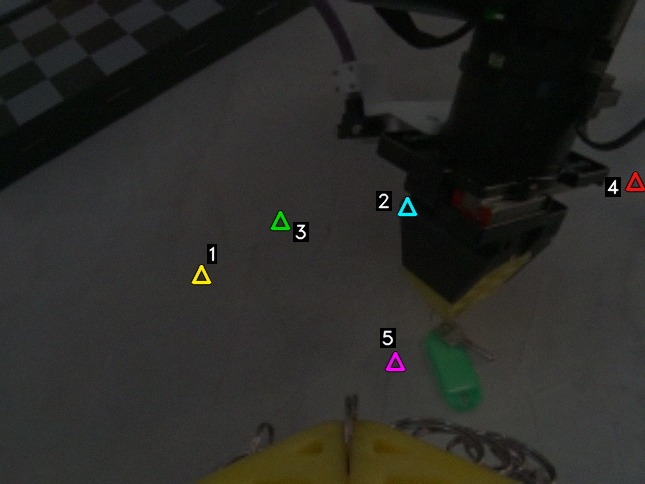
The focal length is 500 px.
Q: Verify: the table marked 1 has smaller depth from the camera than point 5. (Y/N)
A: N
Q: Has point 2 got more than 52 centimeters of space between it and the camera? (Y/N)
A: N
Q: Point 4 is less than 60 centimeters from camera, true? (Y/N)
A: Y
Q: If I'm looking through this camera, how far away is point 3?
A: 36.1 centimeters
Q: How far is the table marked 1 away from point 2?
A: 16.6 centimeters
